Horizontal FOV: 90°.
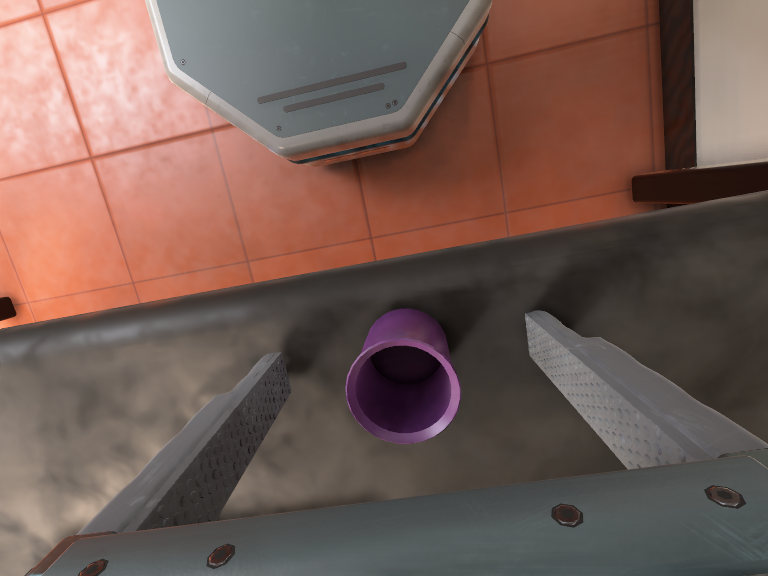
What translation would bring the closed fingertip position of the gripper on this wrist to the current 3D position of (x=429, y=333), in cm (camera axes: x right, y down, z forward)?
(1.0, -1.4, -3.1)

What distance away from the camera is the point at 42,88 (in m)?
0.917

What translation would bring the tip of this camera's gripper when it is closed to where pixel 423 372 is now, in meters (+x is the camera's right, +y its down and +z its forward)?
(0.011, 0.010, 0.002)

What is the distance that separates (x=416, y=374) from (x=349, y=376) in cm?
5.9

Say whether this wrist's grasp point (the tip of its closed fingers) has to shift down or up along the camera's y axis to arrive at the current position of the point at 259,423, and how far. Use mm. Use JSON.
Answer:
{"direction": "down", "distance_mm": 24}

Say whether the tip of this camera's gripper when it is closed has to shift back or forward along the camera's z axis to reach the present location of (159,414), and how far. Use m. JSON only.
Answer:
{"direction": "forward", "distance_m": 0.026}

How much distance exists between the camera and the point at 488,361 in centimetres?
20.6

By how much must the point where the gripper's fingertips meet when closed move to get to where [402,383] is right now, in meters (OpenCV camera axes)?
(-0.001, 0.017, 0.005)

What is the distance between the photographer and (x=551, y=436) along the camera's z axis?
8.36 inches

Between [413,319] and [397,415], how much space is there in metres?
0.045

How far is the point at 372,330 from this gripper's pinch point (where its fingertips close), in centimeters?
2.5

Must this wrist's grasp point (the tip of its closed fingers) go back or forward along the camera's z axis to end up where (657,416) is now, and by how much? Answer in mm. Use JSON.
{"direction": "back", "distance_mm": 106}

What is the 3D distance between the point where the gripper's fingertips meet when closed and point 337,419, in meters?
0.058

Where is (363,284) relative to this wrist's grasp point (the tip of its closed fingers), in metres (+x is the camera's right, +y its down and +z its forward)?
(-0.022, -0.037, 0.002)

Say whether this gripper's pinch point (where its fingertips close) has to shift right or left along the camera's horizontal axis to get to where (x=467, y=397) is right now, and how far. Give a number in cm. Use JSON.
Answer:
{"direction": "right", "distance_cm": 3.5}

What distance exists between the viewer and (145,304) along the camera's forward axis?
0.238 metres

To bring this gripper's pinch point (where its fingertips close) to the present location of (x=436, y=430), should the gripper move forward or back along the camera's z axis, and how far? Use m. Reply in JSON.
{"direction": "back", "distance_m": 0.043}

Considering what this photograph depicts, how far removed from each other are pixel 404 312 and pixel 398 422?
0.053 m

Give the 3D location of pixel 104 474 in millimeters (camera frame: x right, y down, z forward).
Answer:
(-178, 119, 245)

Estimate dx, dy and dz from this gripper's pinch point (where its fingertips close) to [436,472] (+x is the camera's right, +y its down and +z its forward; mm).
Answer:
(20, 72, 19)
